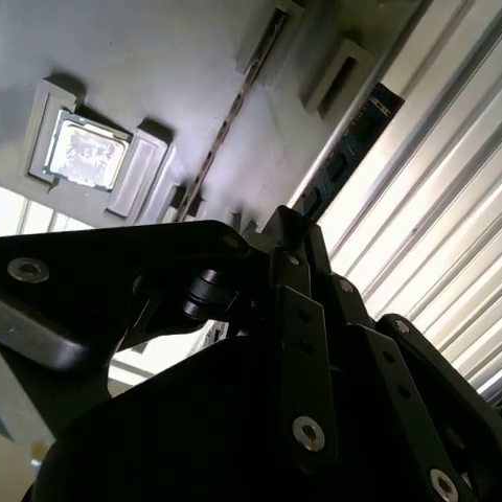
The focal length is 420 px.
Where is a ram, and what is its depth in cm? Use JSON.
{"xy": [349, 143], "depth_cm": 13.9}
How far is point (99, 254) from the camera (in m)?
0.084
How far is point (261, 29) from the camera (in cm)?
19.0
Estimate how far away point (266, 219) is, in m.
0.243
